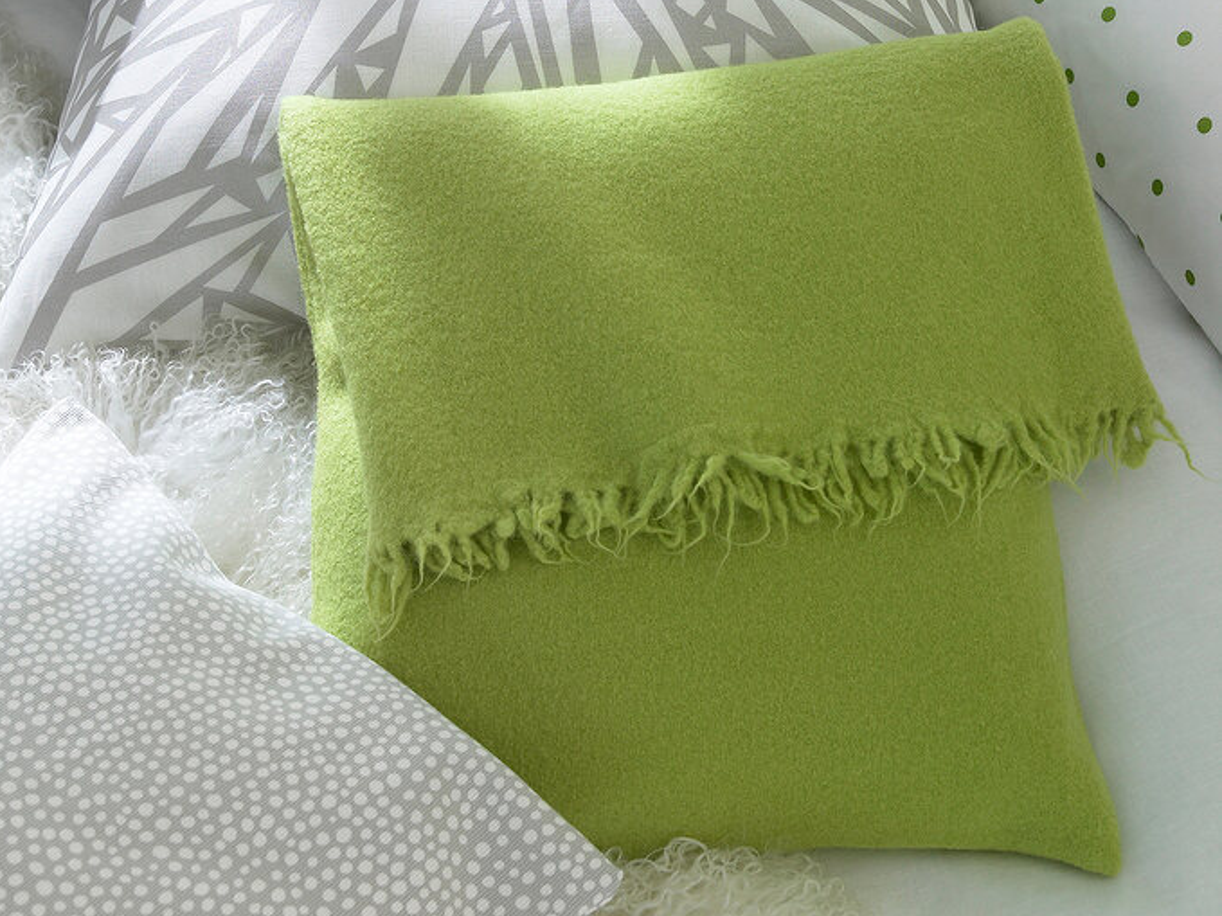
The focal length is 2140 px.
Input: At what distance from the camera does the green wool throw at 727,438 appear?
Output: 85.1 centimeters
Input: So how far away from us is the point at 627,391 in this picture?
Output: 86.7 centimeters
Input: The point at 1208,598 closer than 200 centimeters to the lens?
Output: yep
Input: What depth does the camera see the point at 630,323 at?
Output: 87.4 centimeters
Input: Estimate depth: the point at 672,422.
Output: 85.7 centimeters
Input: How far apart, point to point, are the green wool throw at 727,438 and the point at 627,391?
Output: 4.5 centimeters
